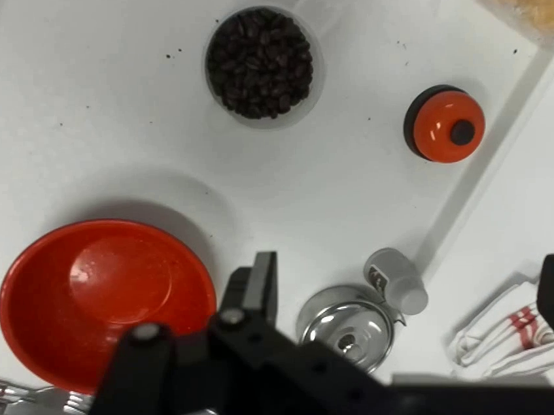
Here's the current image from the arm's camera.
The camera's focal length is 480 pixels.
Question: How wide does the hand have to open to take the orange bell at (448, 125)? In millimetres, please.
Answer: 60 millimetres

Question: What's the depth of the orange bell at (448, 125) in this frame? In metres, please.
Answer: 0.404 metres

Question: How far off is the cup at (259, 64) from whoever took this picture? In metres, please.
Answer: 0.361 metres

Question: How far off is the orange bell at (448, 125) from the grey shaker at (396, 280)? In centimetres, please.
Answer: 14.5 centimetres

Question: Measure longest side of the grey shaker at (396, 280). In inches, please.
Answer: 3.0 inches

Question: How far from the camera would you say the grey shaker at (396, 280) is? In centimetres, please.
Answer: 44.2 centimetres

